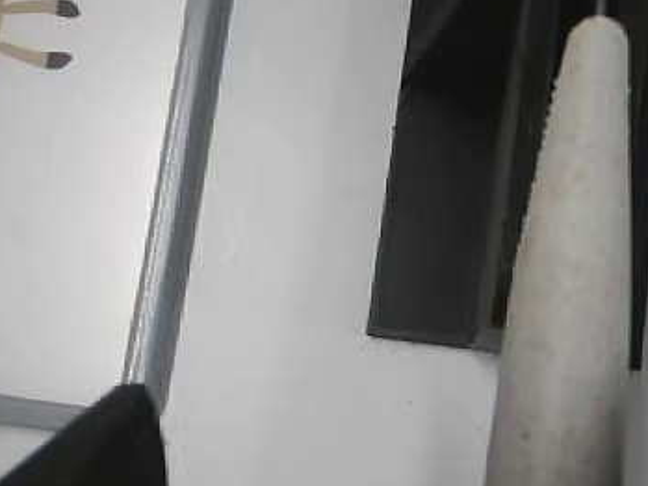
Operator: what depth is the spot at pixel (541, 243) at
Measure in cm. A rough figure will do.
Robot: 13
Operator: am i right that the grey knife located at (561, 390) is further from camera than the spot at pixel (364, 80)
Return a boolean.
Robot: false
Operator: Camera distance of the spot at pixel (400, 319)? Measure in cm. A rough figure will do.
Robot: 26
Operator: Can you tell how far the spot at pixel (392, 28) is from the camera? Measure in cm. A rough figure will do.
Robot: 28
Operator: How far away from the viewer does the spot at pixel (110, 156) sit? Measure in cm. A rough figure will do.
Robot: 28
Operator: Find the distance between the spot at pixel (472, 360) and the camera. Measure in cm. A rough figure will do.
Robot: 26
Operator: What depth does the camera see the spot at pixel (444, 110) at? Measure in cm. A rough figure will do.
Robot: 27
